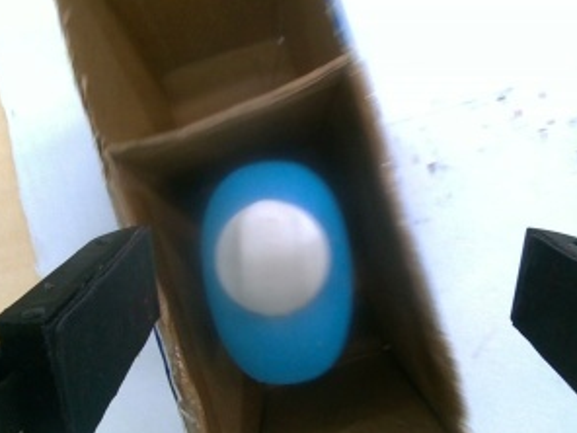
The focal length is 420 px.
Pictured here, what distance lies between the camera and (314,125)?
0.227 metres

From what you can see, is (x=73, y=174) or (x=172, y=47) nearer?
(x=172, y=47)

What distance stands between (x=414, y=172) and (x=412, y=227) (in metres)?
0.041

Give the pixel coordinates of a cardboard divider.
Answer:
[230, 108]

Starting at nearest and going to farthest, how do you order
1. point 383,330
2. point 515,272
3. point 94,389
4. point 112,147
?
point 94,389
point 112,147
point 383,330
point 515,272

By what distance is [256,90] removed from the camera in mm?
317

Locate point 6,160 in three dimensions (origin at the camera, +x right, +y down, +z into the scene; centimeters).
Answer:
(-22.4, -4.4, 33.7)

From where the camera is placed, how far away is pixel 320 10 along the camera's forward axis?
174 mm

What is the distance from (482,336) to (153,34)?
307 millimetres

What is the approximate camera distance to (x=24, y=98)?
0.328 metres

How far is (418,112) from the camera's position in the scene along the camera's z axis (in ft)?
1.044

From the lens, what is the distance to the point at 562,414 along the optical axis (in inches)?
12.00

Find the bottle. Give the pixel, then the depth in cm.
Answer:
(275, 270), 12.8 cm

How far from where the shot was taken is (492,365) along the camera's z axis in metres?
0.307

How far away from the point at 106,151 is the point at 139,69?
0.394 ft

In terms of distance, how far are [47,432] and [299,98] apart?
0.437 ft

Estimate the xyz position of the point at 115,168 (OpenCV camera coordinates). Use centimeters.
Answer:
(-6.2, -1.7, 15.3)

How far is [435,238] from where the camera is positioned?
0.312 meters

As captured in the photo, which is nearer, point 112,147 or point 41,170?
point 112,147
